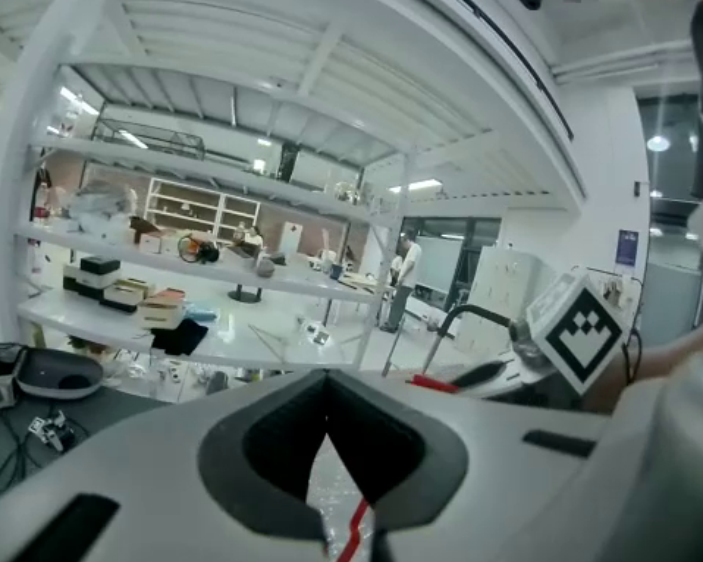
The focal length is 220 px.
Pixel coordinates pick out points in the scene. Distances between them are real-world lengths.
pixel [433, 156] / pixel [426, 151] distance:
16 cm.
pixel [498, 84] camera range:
116 cm.
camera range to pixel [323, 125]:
102 cm.
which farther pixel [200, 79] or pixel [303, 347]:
Pixel [303, 347].
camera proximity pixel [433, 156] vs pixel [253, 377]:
Pixel [253, 377].
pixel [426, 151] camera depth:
284 cm.
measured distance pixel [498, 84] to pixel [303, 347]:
234 cm.
